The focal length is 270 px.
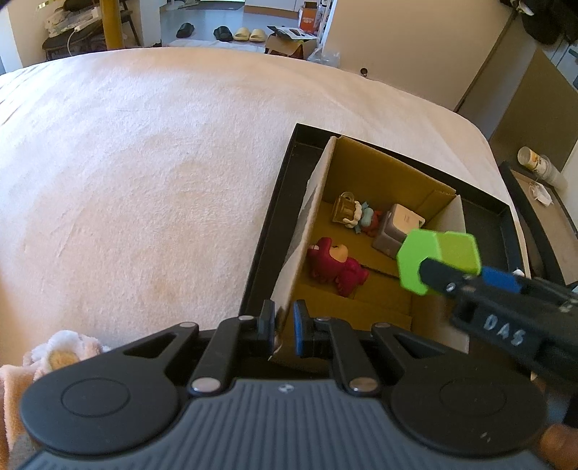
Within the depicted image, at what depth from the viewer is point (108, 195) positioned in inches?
10.85

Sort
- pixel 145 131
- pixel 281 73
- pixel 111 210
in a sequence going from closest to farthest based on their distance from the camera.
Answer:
pixel 111 210
pixel 145 131
pixel 281 73

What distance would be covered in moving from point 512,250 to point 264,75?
1.808ft

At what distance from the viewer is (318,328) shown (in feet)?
0.344

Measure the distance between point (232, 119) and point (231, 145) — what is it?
0.061 m

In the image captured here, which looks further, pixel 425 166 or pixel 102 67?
pixel 102 67

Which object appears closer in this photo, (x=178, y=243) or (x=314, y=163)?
(x=178, y=243)

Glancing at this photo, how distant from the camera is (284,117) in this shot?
391 mm

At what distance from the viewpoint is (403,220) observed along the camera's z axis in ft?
0.856

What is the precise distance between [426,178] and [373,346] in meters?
0.206

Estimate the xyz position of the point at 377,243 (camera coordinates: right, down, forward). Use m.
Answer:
(0.100, 0.002, 0.279)

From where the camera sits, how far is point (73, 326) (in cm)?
20.1

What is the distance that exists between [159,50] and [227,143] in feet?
1.371

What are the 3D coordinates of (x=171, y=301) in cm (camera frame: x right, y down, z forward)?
(-10.8, 5.6, 23.4)

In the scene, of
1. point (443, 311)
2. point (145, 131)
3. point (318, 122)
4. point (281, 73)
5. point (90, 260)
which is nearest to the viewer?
point (443, 311)

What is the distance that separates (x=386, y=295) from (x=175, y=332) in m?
0.233

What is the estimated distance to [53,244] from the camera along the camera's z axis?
23.3 centimetres

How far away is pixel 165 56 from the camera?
46.1 cm

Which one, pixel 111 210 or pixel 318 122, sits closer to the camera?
pixel 111 210

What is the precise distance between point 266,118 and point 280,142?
0.060 metres

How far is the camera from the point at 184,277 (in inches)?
9.73

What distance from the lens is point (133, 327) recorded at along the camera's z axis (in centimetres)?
21.6

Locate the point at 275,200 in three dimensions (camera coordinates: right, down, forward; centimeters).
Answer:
(-1.1, -4.6, 29.8)
